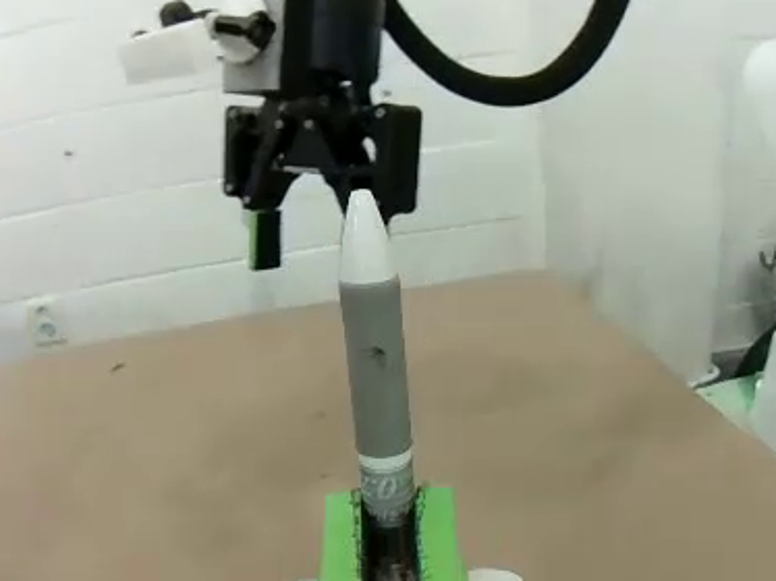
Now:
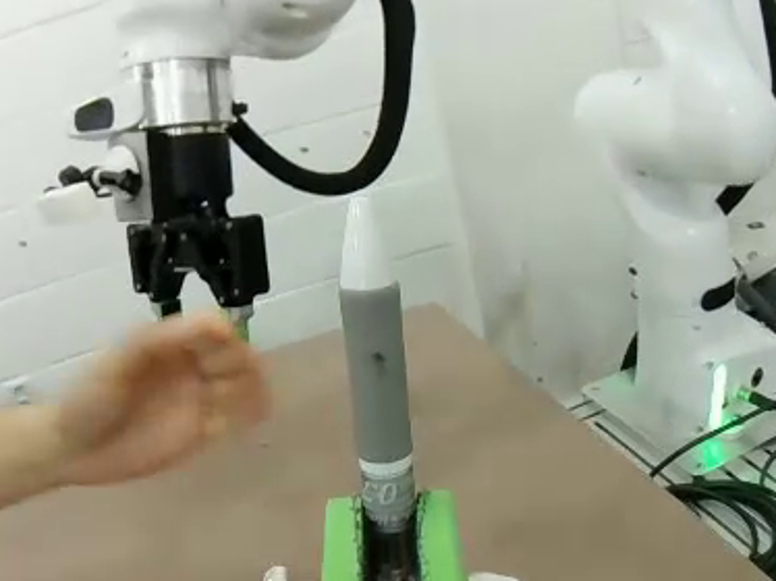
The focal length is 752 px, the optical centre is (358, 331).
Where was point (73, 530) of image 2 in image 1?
[98, 485]
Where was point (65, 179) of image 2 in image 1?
[168, 17]
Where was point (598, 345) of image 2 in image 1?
[659, 346]
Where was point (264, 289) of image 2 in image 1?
[408, 207]
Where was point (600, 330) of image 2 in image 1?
[669, 333]
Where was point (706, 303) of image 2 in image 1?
out of view
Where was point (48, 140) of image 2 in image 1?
[110, 44]
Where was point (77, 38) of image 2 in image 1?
out of view
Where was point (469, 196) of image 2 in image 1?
[553, 167]
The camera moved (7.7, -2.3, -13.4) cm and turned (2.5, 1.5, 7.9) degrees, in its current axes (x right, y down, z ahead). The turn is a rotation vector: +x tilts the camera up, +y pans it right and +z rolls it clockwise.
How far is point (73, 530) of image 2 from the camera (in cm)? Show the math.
Match in image 1: (98, 485)
Lens distortion: too large to triangulate
Estimated depth ≈ 63.0 cm
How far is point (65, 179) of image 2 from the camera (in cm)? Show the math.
Match in image 1: (168, 17)
Lens distortion: too large to triangulate
Estimated depth ≈ 47.6 cm
